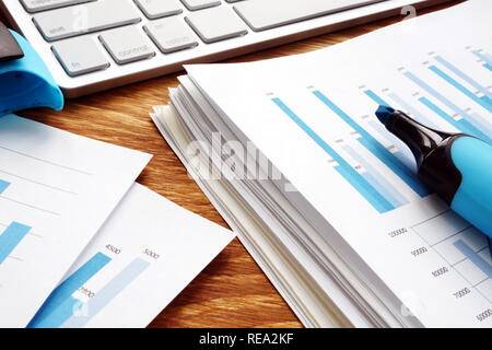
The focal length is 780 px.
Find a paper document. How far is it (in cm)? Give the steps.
Pixel: (135, 265)
Opposite edges: (30, 326), (205, 219)
Apparent size = sqrt((205 - 30)^2 + (326 - 219)^2) = 205 px
Real size ≈ 6.1 cm
Distance = focal length * real size / apparent size = 780 * 6.1 / 205 = 23.2 cm
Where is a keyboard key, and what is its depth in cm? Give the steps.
Pixel: (217, 24)
Opposite edges: (186, 20), (245, 27)
Apparent size = sqrt((245 - 186)^2 + (27 - 20)^2) = 59 px
Real size ≈ 2.4 cm
Distance = focal length * real size / apparent size = 780 * 2.4 / 59 = 31.7 cm
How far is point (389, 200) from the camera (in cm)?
25.0
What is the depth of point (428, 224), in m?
0.25
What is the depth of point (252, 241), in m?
0.25
